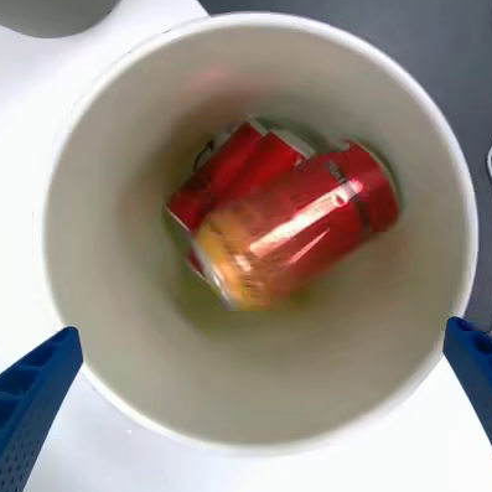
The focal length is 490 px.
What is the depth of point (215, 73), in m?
0.284
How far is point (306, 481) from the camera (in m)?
0.464
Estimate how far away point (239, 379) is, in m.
0.287
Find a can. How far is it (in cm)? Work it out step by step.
Location: (207, 185)
Edges: (177, 220), (256, 121)
Size in the image = √((256 - 177)² + (220 - 121)²) = 127 px
True size ≈ 10.5 cm
Depth = focal length × true size / size in the image = 490 × 10.5 / 127 = 40.5 cm
